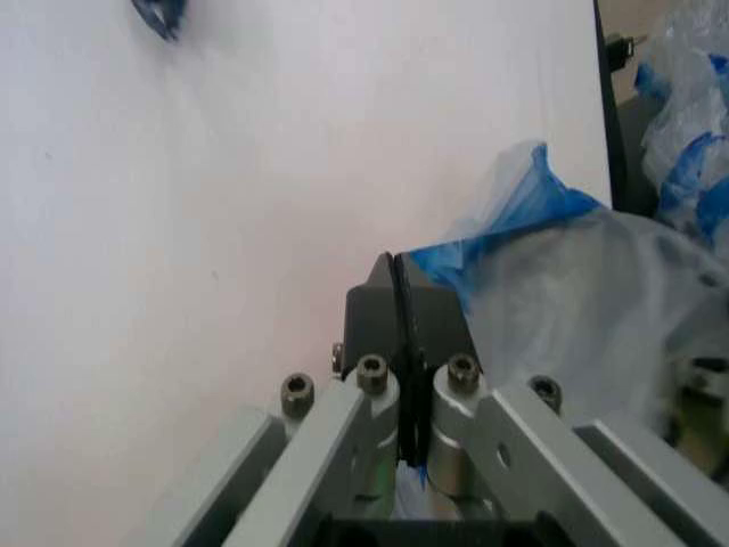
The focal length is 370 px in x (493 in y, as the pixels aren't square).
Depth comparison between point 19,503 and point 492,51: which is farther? point 492,51
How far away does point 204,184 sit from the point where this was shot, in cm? 34.1
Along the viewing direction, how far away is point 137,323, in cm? 33.6
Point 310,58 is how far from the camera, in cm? 36.2
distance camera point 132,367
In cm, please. 34.0
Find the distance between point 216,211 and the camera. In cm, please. 34.9
